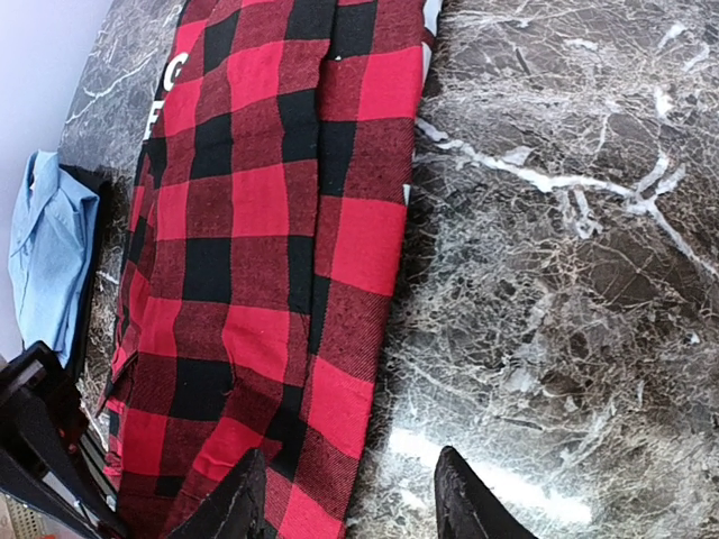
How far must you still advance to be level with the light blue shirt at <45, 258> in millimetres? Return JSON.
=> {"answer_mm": 240}
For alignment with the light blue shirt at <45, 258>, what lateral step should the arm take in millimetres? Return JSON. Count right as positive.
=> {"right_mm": -334}
